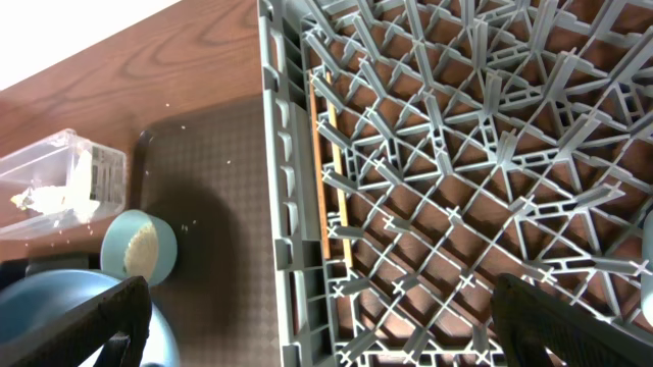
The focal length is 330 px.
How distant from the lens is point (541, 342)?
6.8 cm

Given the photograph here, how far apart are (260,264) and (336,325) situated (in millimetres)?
126

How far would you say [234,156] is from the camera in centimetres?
48.1

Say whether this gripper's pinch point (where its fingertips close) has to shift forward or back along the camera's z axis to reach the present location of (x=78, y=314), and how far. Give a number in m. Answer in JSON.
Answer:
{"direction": "back", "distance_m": 0.028}

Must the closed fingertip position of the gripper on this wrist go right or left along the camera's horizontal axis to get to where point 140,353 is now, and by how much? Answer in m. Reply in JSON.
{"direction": "left", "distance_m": 0.047}

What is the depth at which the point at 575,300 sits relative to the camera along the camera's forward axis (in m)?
0.279

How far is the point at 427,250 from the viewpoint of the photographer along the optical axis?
345 mm

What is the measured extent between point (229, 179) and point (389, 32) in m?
0.290

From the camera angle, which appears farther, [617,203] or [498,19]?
[498,19]

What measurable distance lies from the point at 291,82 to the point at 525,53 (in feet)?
0.831

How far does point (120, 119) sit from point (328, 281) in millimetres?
506

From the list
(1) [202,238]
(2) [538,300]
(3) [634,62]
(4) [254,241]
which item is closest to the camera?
(2) [538,300]

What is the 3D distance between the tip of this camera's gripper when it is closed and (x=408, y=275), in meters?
0.255

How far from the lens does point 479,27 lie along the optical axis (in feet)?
0.938

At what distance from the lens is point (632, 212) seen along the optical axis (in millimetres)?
278

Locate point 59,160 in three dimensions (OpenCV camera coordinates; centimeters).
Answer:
(-47.5, -3.8, 59.0)

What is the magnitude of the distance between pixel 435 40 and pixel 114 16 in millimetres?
610

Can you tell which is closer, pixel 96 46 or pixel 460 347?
pixel 460 347

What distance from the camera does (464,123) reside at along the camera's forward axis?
0.349 metres

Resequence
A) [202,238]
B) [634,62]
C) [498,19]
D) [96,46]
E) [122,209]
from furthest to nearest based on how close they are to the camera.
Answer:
[96,46]
[122,209]
[202,238]
[498,19]
[634,62]

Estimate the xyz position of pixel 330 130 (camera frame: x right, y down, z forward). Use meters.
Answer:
(0.007, -0.052, 0.338)

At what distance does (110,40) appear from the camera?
678mm

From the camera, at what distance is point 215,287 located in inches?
17.75

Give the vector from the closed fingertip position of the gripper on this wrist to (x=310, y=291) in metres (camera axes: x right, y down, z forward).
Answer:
(-0.013, 0.081, 0.256)

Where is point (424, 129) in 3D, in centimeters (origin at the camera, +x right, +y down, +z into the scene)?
(11.1, -5.7, 36.3)

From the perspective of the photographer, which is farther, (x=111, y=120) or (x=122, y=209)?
(x=111, y=120)

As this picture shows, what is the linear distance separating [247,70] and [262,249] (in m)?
0.270
